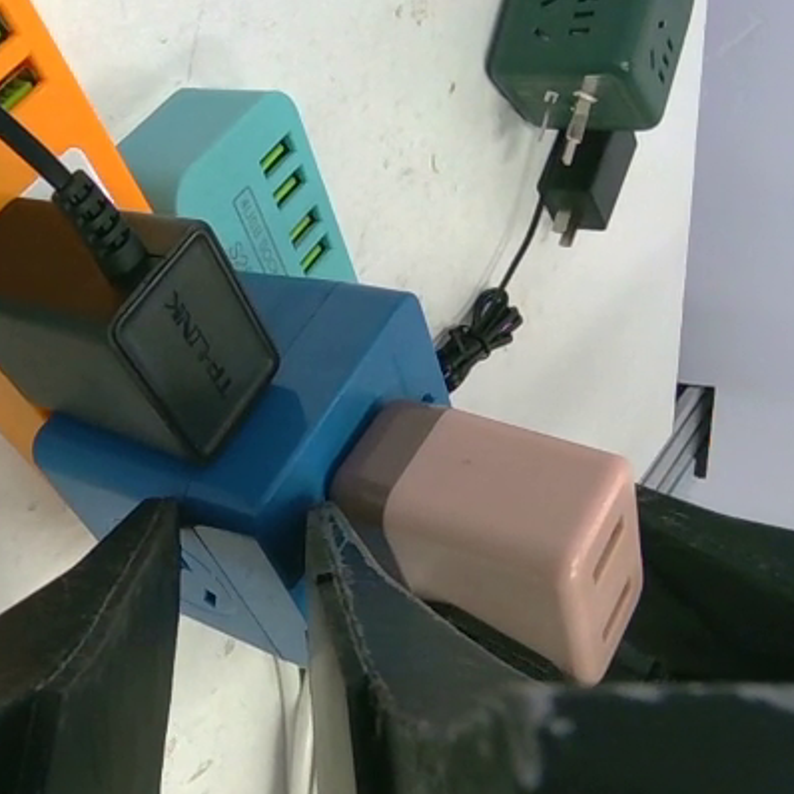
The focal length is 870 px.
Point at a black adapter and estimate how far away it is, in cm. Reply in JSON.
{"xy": [140, 352], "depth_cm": 12.7}
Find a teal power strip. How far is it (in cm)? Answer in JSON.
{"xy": [218, 152], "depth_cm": 19.8}
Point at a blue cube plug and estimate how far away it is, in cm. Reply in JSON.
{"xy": [352, 338], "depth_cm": 15.2}
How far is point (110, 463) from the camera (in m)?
0.153
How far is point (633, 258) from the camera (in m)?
0.520
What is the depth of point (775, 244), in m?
0.644
